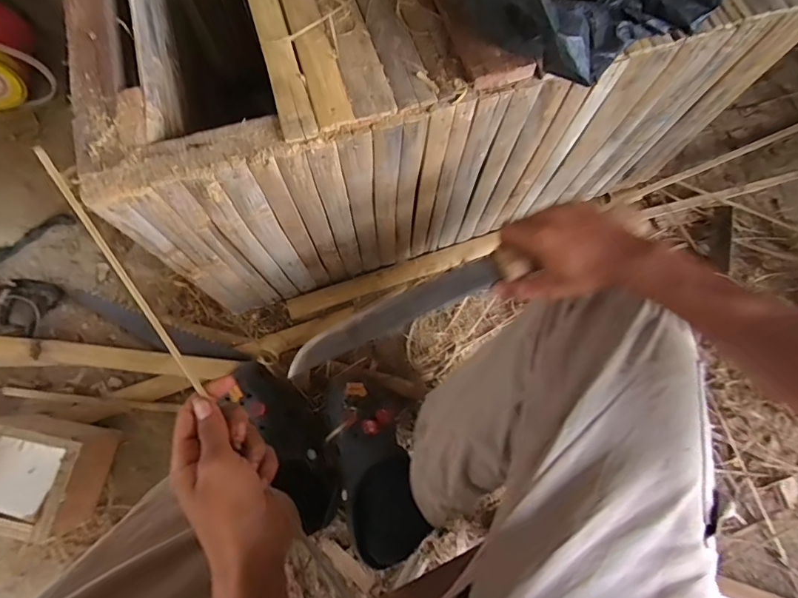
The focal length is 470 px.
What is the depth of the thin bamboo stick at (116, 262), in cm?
38.1
